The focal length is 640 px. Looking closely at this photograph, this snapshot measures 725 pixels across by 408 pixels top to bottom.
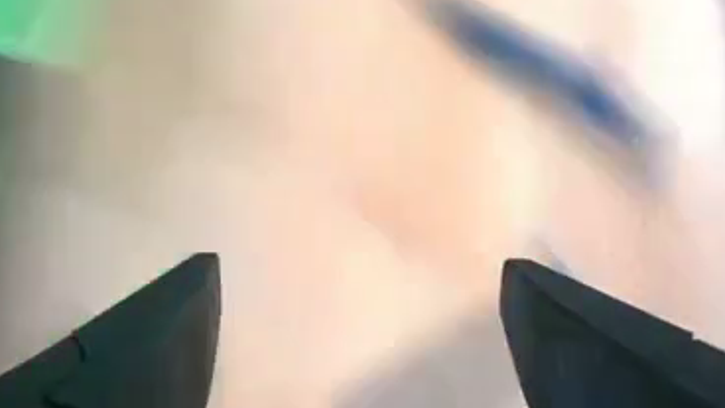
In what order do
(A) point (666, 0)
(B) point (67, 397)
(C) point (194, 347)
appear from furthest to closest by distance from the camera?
(A) point (666, 0) → (C) point (194, 347) → (B) point (67, 397)

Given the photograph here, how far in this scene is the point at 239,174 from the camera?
24.3 centimetres

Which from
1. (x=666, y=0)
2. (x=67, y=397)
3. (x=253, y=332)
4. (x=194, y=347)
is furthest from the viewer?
(x=666, y=0)

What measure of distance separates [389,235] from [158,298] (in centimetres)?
18.7

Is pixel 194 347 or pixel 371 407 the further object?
pixel 371 407

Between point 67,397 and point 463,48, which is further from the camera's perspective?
point 463,48

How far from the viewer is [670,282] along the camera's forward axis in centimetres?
31.5

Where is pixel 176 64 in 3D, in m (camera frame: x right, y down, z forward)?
(-0.071, -0.053, 0.236)

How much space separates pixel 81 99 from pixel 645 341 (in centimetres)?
20.2

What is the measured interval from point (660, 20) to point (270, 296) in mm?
254

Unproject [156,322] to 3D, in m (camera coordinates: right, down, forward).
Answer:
(-0.025, 0.015, 0.077)

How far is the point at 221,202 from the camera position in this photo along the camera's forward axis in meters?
0.24

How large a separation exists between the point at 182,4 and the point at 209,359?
0.592 ft

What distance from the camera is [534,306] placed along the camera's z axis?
0.10 m

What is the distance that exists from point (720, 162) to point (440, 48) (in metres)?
0.17

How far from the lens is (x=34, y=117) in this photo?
21.1 centimetres

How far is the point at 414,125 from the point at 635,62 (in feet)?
0.44

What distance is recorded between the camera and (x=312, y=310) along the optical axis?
262 mm

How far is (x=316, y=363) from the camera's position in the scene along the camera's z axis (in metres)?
0.26

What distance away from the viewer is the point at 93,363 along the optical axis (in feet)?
0.22

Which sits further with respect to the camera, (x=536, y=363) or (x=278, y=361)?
(x=278, y=361)

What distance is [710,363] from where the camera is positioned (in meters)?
0.07

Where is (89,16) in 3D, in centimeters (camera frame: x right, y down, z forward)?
(-10.1, -6.9, 22.4)
